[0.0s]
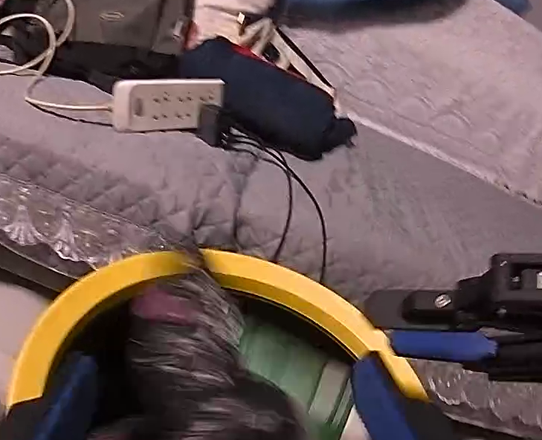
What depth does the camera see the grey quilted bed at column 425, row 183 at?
Depth: 93.1 centimetres.
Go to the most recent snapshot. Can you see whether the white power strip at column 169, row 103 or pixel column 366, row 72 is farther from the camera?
Pixel column 366, row 72, it's more distant.
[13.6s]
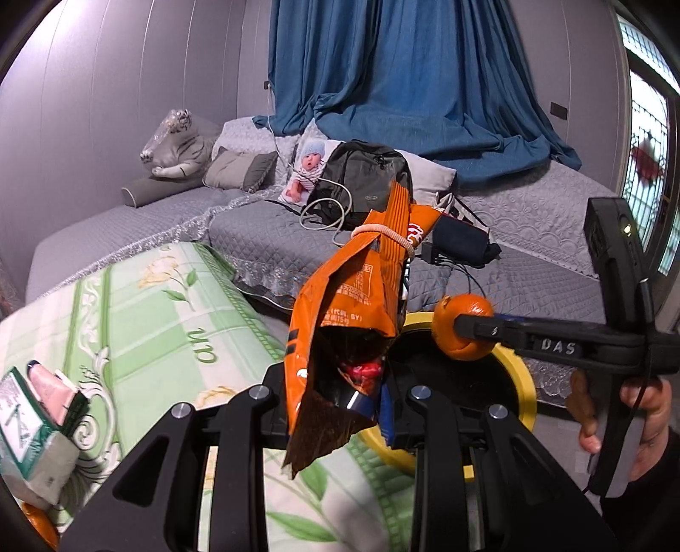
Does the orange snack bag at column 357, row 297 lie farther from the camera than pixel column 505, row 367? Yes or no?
No
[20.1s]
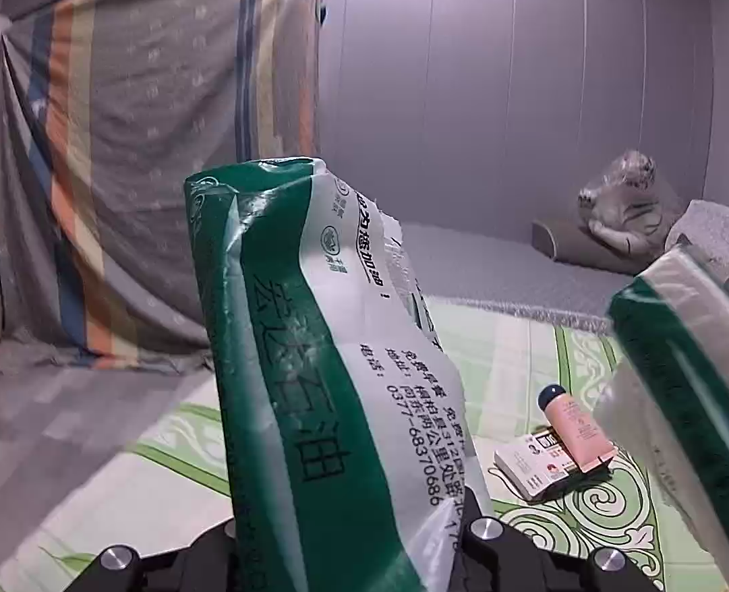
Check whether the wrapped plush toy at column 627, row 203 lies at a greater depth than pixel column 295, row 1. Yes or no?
Yes
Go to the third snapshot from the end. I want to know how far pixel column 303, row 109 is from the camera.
Approximately 78.7 centimetres.
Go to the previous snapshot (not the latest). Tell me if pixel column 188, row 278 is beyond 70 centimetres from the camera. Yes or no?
No
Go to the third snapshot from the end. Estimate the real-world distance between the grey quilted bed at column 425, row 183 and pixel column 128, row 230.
Close to 61.7 centimetres.
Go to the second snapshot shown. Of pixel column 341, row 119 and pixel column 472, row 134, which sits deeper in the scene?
Pixel column 341, row 119 is further.
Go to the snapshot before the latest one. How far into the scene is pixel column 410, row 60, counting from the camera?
The camera is 107.8 centimetres from pixel column 410, row 60.
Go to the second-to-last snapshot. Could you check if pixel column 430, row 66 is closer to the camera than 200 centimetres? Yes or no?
Yes
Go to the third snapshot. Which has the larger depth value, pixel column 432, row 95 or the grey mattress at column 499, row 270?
Pixel column 432, row 95 is deeper.
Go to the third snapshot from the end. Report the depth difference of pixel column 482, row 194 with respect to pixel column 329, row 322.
68.1 centimetres farther.
